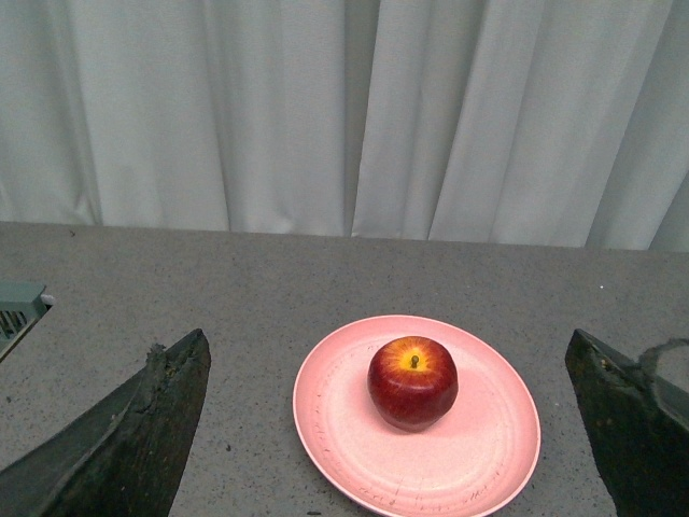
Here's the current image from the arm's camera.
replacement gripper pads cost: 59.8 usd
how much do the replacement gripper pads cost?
the replacement gripper pads cost 59.8 usd.
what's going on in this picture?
a dark red apple sits on a pink plate on a grey surface, with dark gripper fingers on either side and a pale curtain behind.
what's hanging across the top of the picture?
a pale grey curtain
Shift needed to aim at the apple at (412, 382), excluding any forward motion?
4.8 cm right, then 19.9 cm down
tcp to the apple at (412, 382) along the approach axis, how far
18.3 cm
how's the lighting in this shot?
soft and fairly even
